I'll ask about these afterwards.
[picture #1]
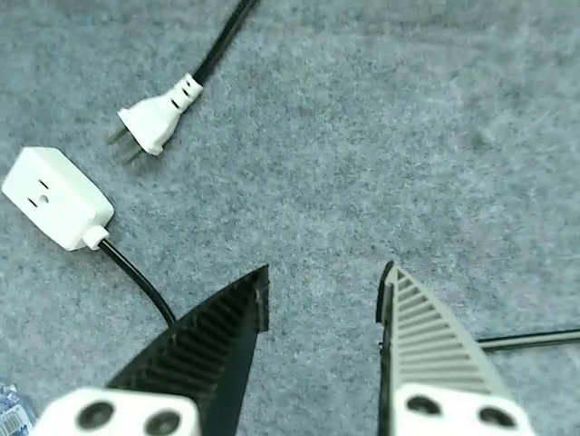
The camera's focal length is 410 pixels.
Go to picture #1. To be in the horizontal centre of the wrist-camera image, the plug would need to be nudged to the right.
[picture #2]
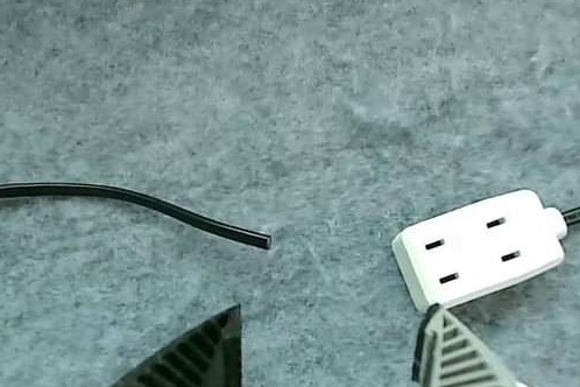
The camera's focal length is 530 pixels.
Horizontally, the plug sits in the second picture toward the right.
